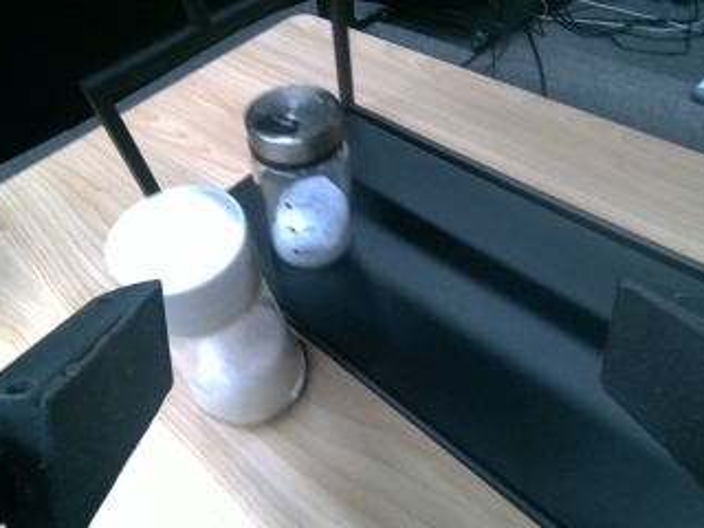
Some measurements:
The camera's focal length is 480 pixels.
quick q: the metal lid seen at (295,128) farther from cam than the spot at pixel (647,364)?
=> Yes
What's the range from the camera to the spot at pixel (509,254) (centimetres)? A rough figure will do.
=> 32
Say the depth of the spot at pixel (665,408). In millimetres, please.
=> 79
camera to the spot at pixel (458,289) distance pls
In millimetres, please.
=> 305
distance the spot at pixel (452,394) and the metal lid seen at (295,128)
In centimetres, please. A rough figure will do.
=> 17
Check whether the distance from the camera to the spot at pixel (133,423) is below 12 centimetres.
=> Yes
